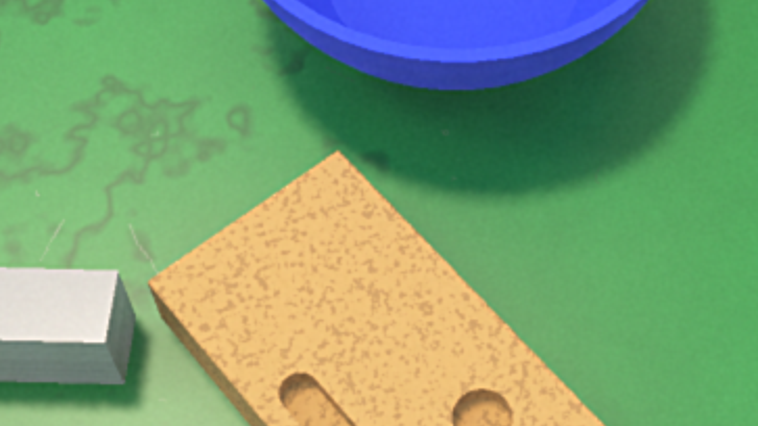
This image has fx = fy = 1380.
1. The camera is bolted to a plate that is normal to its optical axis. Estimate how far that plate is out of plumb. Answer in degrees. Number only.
60
